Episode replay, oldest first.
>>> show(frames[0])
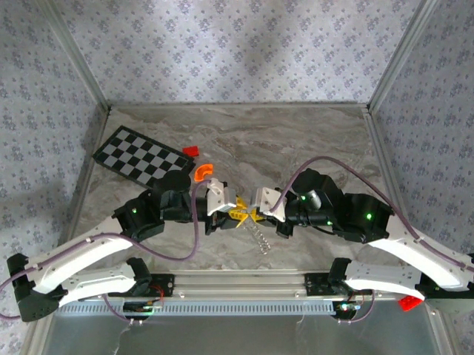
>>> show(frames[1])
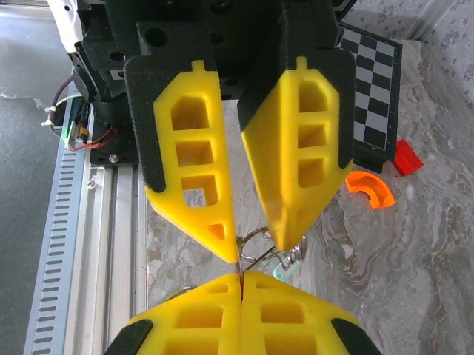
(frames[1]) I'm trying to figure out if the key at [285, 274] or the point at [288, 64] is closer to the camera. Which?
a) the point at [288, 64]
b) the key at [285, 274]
a
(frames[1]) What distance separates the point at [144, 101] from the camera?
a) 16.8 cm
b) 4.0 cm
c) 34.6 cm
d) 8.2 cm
d
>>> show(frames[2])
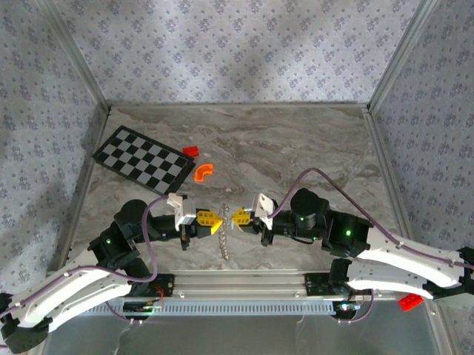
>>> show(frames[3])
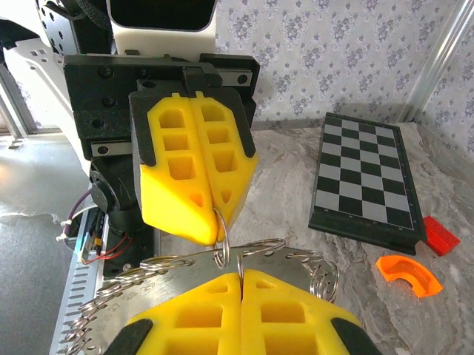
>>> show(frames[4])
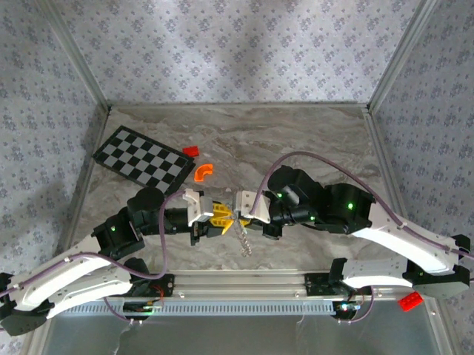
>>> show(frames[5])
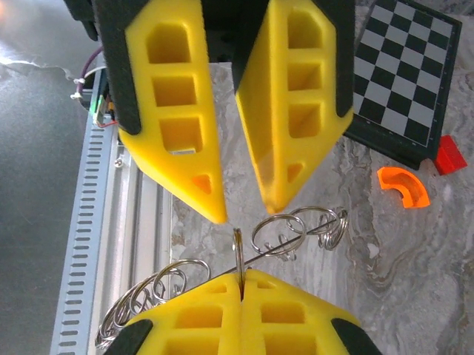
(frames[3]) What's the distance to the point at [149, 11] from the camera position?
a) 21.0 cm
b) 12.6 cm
b
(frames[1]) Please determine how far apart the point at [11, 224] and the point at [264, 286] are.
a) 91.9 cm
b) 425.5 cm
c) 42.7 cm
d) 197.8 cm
c
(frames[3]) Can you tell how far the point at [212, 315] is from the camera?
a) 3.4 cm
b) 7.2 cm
b
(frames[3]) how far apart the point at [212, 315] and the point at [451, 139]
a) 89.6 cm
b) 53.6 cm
a
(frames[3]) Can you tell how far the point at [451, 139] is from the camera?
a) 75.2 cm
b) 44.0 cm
a
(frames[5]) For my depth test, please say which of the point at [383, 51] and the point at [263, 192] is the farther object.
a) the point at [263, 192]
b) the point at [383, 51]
b
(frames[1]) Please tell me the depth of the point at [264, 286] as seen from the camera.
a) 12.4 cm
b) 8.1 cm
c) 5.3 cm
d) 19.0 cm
b
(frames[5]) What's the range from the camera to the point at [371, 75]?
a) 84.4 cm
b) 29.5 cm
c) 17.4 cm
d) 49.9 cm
d
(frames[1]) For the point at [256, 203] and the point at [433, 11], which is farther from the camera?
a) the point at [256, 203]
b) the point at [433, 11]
b
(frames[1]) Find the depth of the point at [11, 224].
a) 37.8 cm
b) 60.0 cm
a
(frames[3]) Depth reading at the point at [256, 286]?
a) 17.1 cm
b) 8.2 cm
b
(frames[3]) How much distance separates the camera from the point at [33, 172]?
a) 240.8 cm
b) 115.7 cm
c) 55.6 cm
c
